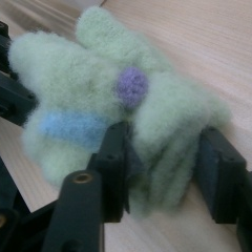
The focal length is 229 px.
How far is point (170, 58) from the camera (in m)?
0.142
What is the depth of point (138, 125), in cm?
9.0
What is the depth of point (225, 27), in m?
0.133
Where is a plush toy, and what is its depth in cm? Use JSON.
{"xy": [118, 100], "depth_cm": 9.4}
